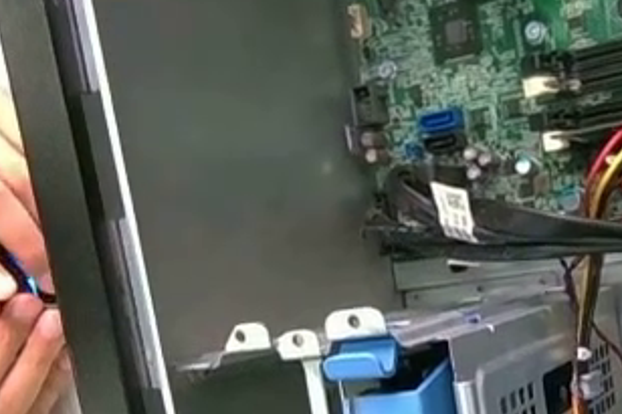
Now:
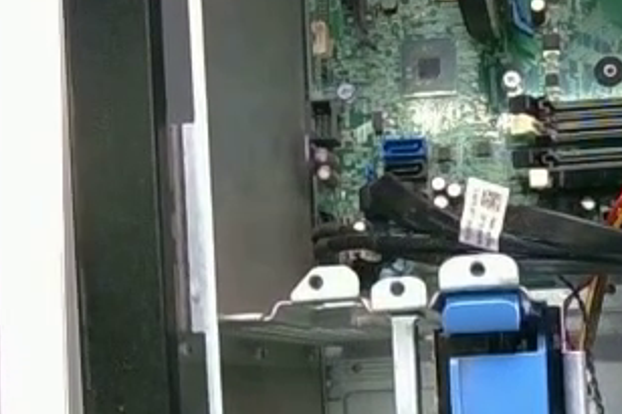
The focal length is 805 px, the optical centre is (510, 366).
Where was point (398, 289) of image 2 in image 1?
[299, 341]
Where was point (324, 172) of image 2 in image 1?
[371, 156]
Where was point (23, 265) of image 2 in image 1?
hidden
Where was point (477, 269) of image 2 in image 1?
[353, 321]
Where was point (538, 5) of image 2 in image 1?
out of view
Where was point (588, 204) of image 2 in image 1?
hidden
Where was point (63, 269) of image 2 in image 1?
hidden
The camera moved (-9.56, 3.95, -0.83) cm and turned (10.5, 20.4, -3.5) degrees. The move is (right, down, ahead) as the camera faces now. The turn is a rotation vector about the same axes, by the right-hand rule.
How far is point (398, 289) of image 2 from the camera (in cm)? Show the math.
Match in image 1: (299, 341)
Lens distortion: small
With the camera's turn undone = (299, 341) rotated by (-10.5, -20.4, 3.5) degrees = (-63, 475)
Shift in x = -63 - 398 = -461 px
Pixels from centre = -63 - 510 = -573 px
Depth = (focal length * move right - pixels from centre * move ahead) / shift = (805 * (-9.56) - (-573) * (-0.83)) / (-461) = (-7695.8 - 475.59) / (-461) = -8171.39 / (-461) = 17.7 cm
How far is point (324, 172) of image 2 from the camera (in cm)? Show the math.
Match in image 1: (371, 156)
Lens distortion: small
With the camera's turn undone = (371, 156) rotated by (-10.5, -20.4, 3.5) degrees = (63, 274)
Shift in x = 63 - 324 = -261 px
Pixels from centre = 63 - 510 = -447 px
Depth = (focal length * move right - pixels from centre * move ahead) / shift = (805 * (-9.56) - (-447) * (-0.83)) / (-261) = (-7695.8 - 371.01) / (-261) = -8066.81 / (-261) = 30.9 cm
